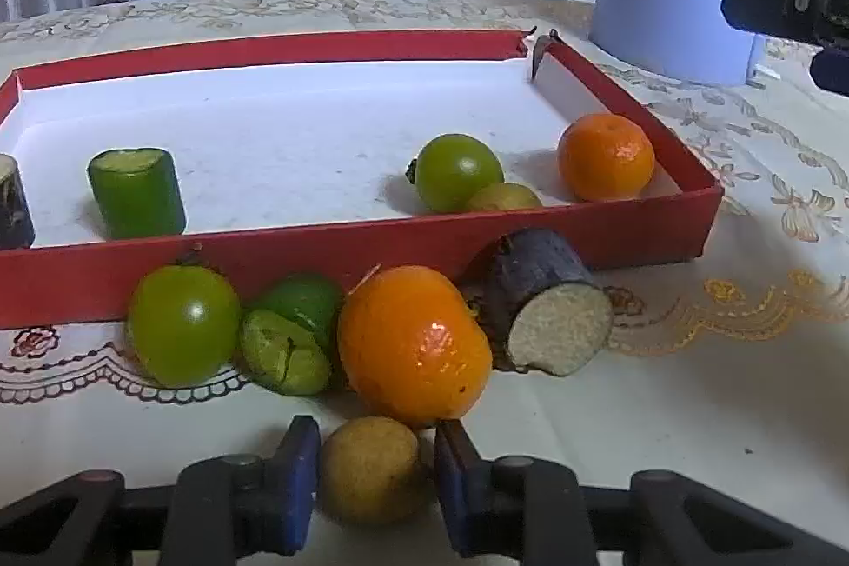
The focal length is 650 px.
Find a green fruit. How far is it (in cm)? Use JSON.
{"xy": [182, 313], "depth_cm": 17.5}
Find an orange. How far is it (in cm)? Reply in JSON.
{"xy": [414, 352], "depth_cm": 16.0}
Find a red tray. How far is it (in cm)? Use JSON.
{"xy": [57, 282], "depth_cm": 18.9}
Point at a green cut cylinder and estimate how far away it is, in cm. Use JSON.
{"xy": [135, 187], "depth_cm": 21.8}
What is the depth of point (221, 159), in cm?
29.5
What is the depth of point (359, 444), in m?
0.15
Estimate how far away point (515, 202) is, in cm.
23.0
